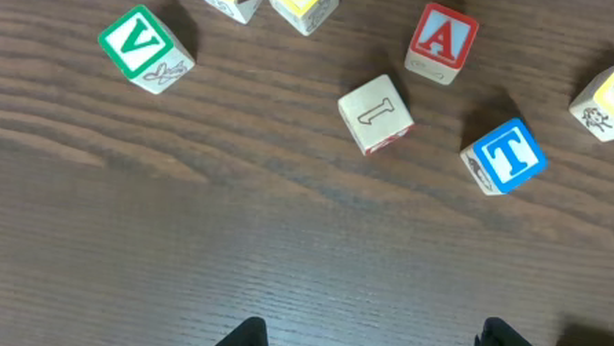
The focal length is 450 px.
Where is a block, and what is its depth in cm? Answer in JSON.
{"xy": [143, 48], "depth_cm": 22.9}
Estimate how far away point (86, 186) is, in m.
0.256
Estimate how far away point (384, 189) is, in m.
0.260
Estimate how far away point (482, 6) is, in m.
0.265
